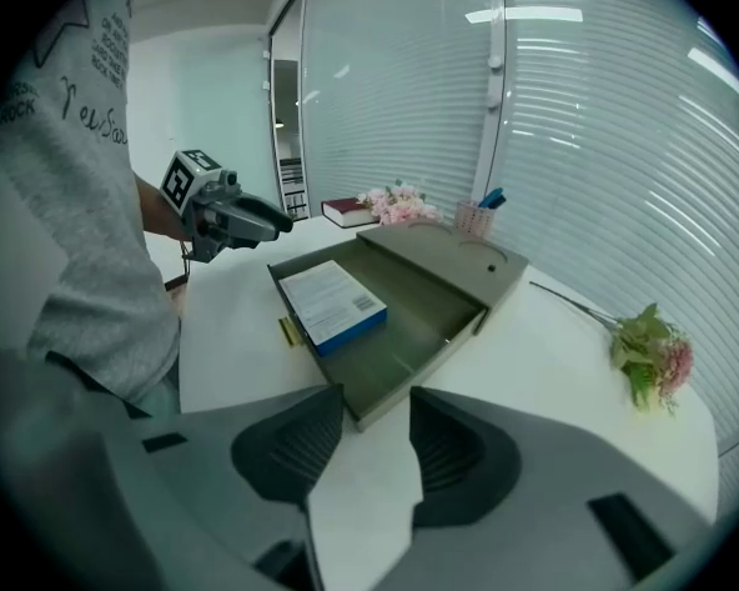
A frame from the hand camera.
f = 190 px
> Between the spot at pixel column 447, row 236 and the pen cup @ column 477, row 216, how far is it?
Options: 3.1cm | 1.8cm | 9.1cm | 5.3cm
9.1cm
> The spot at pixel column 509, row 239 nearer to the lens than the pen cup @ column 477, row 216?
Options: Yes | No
No
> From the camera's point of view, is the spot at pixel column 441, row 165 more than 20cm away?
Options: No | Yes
Yes
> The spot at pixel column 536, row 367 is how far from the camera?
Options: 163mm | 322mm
163mm
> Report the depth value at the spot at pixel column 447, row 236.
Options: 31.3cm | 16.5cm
31.3cm
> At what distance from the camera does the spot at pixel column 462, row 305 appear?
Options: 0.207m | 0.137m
0.207m
